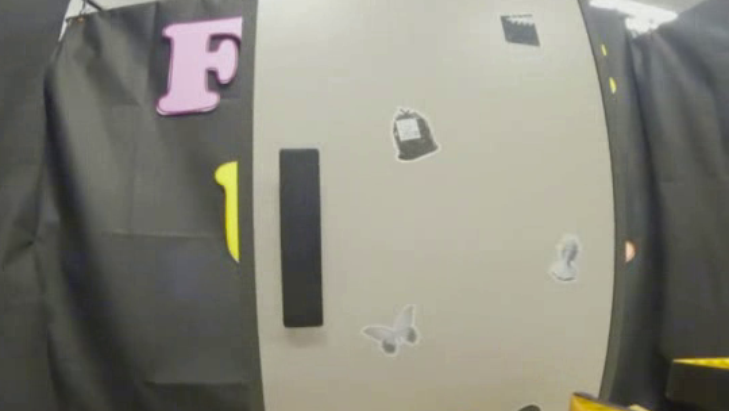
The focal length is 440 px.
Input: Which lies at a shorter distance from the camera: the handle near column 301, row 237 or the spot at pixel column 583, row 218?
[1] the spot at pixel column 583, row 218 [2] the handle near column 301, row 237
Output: 2
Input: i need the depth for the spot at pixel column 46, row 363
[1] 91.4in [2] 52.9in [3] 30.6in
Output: 3
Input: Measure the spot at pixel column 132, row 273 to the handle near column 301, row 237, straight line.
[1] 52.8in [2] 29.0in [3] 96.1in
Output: 2
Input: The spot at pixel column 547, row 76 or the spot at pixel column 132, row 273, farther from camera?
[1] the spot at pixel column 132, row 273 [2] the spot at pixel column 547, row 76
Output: 1
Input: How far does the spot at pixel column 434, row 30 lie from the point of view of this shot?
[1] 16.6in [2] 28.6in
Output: 1
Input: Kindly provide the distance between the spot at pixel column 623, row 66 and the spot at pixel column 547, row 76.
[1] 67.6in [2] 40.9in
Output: 2
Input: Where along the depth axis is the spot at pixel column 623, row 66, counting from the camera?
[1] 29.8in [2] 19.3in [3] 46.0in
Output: 3
